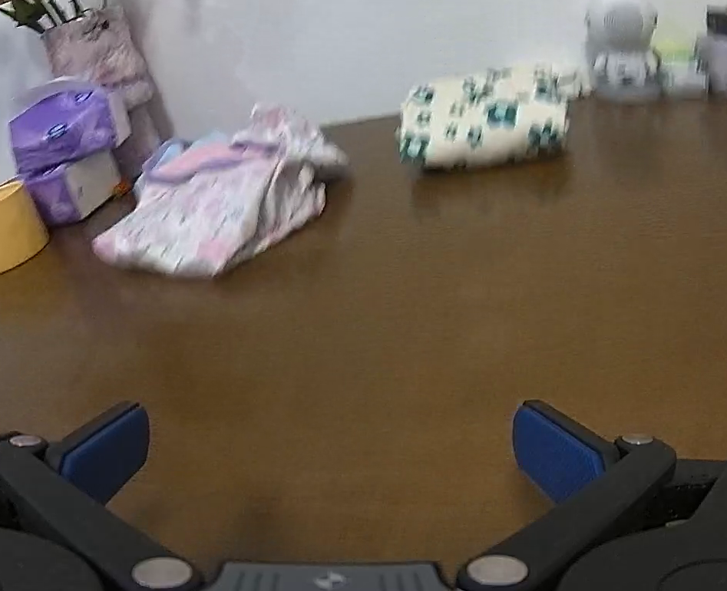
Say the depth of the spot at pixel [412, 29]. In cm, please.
66.6cm.

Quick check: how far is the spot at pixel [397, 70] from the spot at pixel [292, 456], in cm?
58.1cm.

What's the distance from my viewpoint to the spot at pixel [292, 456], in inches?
9.9in.

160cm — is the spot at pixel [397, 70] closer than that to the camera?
Yes.

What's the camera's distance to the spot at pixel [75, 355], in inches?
14.3in.

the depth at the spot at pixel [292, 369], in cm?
30.5cm.

